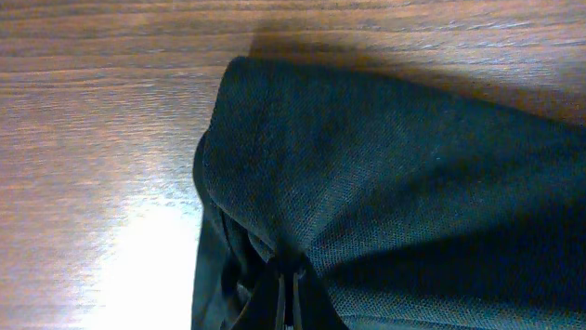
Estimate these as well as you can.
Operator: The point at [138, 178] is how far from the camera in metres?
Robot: 0.144 metres
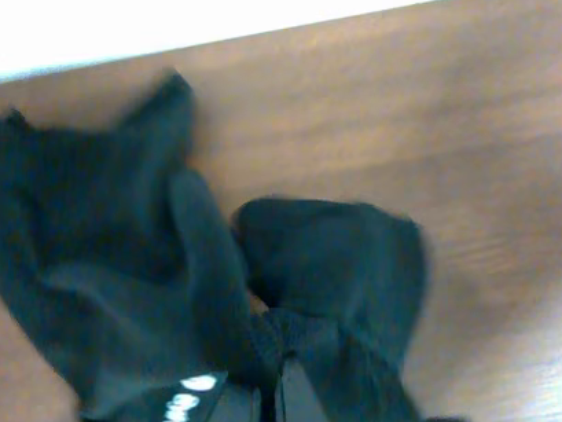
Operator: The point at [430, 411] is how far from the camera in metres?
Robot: 0.351 metres
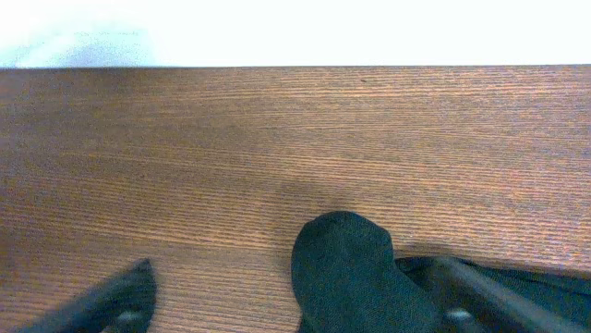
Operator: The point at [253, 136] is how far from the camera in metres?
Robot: 0.232 metres
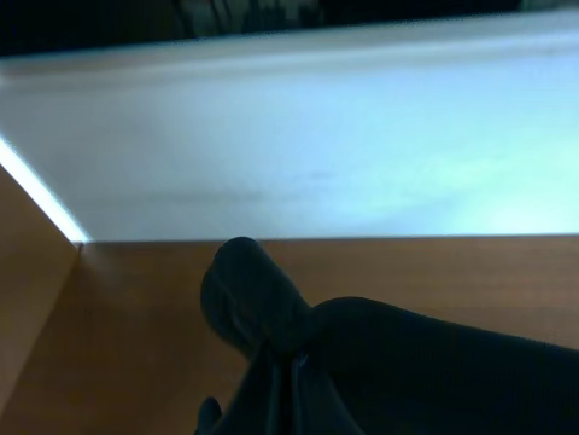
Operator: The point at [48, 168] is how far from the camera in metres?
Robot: 0.671 metres
